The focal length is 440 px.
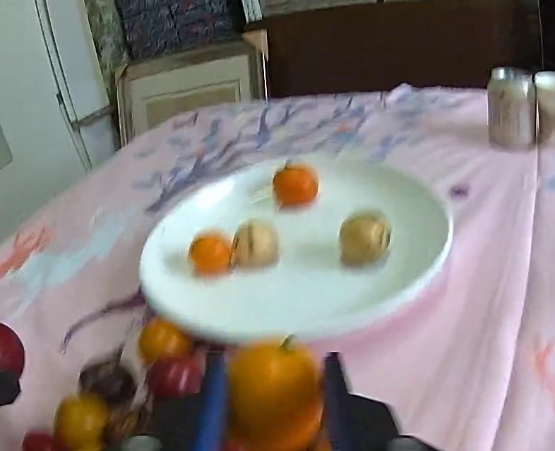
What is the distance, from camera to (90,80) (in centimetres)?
154.6

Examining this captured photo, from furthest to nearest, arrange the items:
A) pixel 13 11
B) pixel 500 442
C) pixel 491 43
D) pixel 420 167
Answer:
pixel 13 11 → pixel 491 43 → pixel 420 167 → pixel 500 442

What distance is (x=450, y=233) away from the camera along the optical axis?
0.985 ft

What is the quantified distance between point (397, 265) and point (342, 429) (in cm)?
25.0

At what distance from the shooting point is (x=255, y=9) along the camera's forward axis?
1.353 metres

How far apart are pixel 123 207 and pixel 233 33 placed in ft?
3.822

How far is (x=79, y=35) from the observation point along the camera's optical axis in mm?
1462

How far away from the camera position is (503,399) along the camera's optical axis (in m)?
0.207

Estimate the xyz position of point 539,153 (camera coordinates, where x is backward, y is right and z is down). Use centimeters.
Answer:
(-45.3, 31.5, -9.2)

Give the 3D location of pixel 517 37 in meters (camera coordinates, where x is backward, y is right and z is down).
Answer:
(-1.023, 0.681, -0.548)

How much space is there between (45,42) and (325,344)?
5.189 ft

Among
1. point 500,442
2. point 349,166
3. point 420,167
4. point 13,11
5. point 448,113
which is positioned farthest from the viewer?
point 13,11

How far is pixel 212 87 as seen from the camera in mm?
1439

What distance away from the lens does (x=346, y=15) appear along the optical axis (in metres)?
1.220

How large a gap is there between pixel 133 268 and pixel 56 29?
1413 millimetres

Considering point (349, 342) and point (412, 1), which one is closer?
point (349, 342)

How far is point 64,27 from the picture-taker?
4.566 feet

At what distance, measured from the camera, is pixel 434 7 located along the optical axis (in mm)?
1098

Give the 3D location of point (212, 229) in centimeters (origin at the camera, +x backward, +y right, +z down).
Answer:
(-41.7, -6.3, 0.4)

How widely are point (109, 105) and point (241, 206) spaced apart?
4.738 ft

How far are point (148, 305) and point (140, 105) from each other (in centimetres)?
139.4

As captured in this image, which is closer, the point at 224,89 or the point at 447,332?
the point at 447,332

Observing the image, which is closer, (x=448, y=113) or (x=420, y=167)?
(x=420, y=167)
